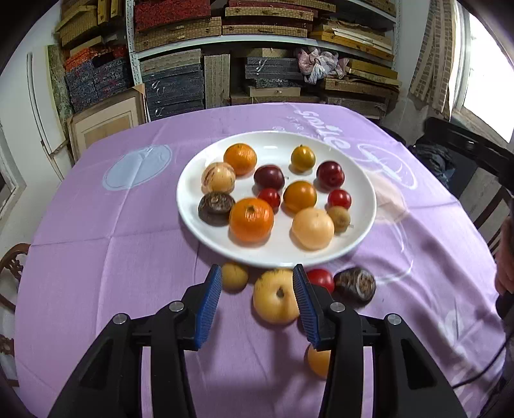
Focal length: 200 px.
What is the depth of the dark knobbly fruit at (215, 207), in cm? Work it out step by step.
True span ≈ 3.8 cm
Opposite edges: (210, 224), (220, 192)
Span in pixels = √((220 - 210)² + (224 - 192)²) = 34 px
Depth = focal length × true span / span in pixels = 200 × 3.8 / 34 = 22.4 cm
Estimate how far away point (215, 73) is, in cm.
98.2
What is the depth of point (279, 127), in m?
0.430
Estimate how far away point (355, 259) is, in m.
0.203
